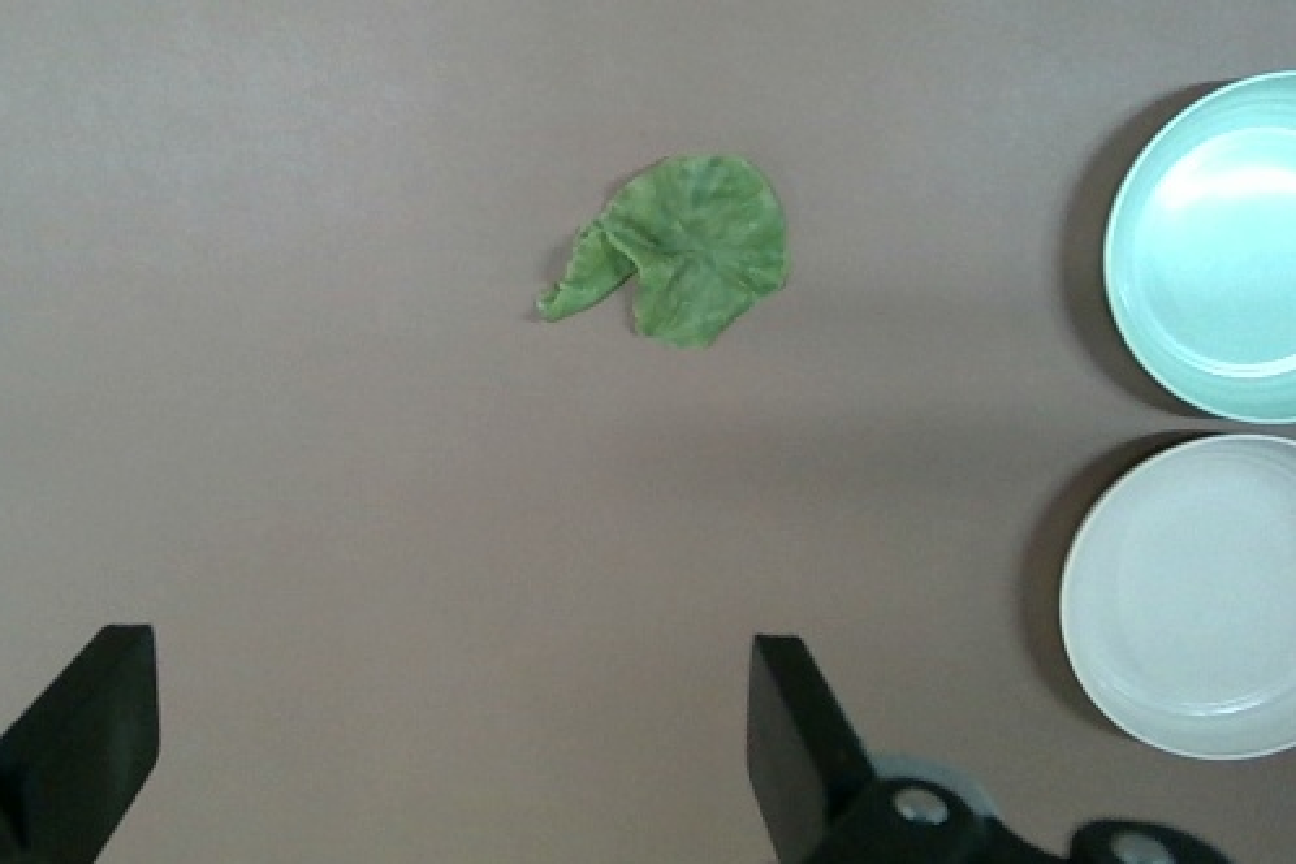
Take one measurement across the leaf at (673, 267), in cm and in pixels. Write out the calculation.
Real size ~ 10.2 cm
Opposite edges: (608, 202), (730, 324)
Apparent size = sqrt((730 - 608)**2 + (324 - 202)**2) = 173 px
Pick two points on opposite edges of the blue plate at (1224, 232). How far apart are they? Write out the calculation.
Real size ~ 18.4 cm
Opposite edges: (1223, 89), (1223, 415)
Apparent size = 415 - 89 = 326 px
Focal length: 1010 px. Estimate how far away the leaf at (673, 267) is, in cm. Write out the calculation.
Depth = focal length * real size / apparent size = 1010 * 10.2 / 173 = 59.5 cm
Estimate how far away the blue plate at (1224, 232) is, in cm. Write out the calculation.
Depth = focal length * real size / apparent size = 1010 * 18.4 / 326 = 57.0 cm
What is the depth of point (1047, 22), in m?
0.576
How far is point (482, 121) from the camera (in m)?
0.592
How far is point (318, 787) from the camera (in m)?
0.636
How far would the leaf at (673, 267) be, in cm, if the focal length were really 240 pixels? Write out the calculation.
Depth = focal length * real size / apparent size = 240 * 10.2 / 173 = 14.2 cm
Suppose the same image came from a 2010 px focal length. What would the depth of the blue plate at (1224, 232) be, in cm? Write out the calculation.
Depth = focal length * real size / apparent size = 2010 * 18.4 / 326 = 113.4 cm
